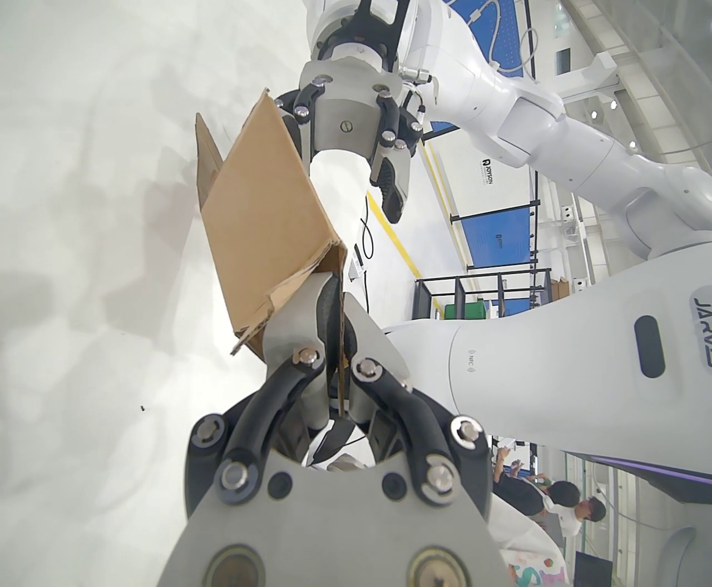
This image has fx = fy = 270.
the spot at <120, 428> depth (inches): 7.7
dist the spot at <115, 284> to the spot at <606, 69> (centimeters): 613.5
